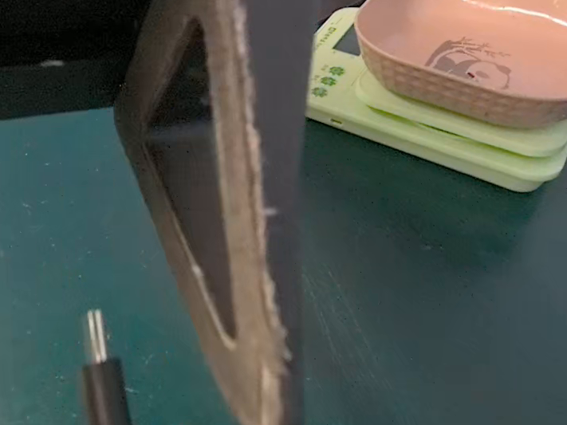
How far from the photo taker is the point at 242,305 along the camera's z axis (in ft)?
0.29

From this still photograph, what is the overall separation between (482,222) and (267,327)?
317 millimetres

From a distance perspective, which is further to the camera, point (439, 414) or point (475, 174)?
point (475, 174)

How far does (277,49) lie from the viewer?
82mm

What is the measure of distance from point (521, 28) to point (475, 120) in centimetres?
10.5

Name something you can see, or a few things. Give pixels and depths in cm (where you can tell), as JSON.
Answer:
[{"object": "pink panda dish", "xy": [499, 36], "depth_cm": 44.5}, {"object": "black cable plug", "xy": [107, 408]}, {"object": "electronic scale", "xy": [449, 151], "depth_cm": 38.6}]

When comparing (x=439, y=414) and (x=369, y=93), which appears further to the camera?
(x=369, y=93)

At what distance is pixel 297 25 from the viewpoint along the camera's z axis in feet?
0.28

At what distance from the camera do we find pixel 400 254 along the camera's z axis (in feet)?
1.17

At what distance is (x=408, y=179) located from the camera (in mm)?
399

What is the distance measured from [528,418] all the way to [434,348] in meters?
0.05

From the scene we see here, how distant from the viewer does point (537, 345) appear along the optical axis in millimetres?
327

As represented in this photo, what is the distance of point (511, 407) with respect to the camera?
0.30 meters

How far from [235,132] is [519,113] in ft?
1.01

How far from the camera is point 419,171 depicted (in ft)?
1.33

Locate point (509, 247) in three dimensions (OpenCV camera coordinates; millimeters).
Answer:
(122, 19, 369)

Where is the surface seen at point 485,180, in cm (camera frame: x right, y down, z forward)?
(12.0, -2.0, 40.3)
